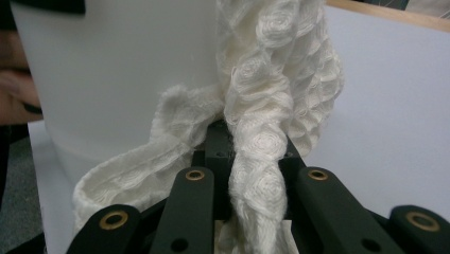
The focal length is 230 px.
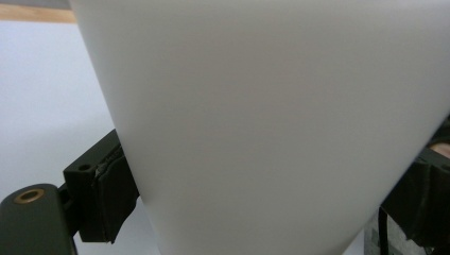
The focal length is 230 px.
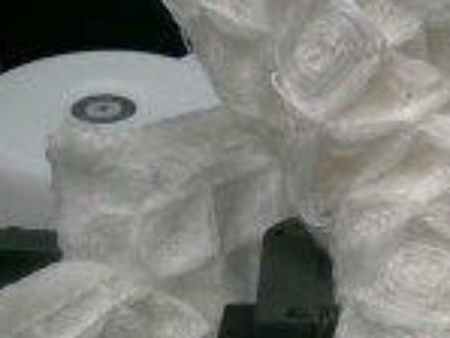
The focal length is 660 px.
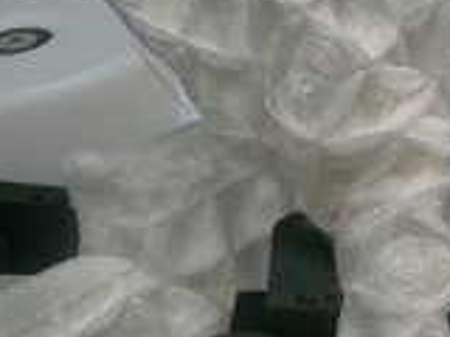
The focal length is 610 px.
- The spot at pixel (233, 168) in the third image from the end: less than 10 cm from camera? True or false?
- True
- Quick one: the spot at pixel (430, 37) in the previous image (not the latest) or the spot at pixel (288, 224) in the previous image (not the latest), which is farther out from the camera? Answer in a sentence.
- The spot at pixel (288, 224) in the previous image (not the latest) lies farther out.
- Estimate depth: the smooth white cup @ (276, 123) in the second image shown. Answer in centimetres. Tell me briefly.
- Approximately 5.1 cm.
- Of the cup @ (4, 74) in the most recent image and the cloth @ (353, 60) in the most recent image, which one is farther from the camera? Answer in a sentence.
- It would be the cup.
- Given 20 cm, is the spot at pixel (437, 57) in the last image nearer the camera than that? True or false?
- True
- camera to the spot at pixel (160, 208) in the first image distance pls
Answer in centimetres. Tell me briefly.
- Somewhere near 6.9 cm.
